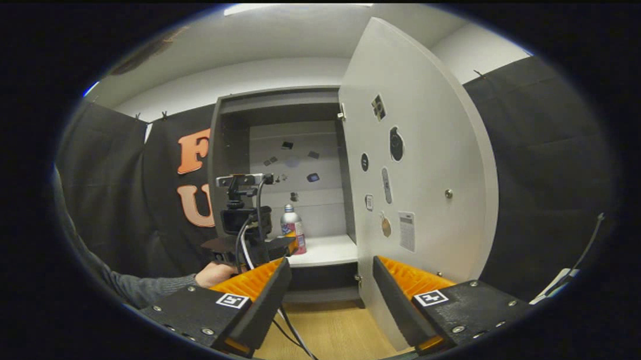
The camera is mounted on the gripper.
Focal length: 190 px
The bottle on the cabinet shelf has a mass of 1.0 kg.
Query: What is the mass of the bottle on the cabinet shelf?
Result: 1.0 kg
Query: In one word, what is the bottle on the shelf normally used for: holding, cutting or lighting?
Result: Holding
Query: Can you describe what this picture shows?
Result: A wide-angle view over two gripper jaws with orange inner faces shows a grey cabinet with stickers inside and on its white door, a bottle on a shelf, and a person's hand near a camera-like device.
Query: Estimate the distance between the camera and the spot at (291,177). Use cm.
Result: 87
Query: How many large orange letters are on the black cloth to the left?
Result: There are two large orange letters on the black cloth.
